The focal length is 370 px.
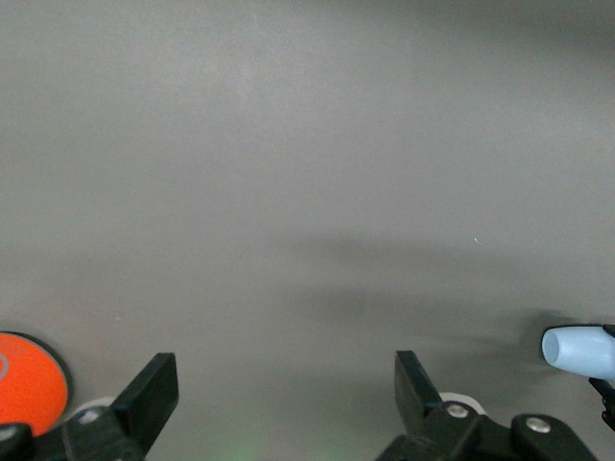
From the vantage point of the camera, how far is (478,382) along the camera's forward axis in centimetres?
59.5

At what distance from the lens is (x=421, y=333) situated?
22.61 inches

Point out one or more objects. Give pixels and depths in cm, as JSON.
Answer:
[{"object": "cup", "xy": [578, 352], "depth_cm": 52.0}]

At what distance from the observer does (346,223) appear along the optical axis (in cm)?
53.2

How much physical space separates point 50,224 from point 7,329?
0.643 feet

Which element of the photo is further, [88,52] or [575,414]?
[575,414]

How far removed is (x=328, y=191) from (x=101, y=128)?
321 millimetres

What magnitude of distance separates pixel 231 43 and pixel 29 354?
21.19 inches

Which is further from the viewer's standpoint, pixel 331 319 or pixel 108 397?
pixel 108 397

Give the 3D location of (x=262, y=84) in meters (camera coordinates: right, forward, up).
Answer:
(-0.063, 0.487, 0.197)

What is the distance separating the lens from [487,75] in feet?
1.583

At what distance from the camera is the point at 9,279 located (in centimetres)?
55.8

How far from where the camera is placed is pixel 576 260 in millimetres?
544

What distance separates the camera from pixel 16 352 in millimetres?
547

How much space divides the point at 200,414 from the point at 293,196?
0.398m

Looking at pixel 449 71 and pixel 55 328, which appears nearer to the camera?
pixel 449 71

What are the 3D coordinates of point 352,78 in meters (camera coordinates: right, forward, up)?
(0.054, 0.485, 0.204)

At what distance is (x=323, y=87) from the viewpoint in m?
0.488
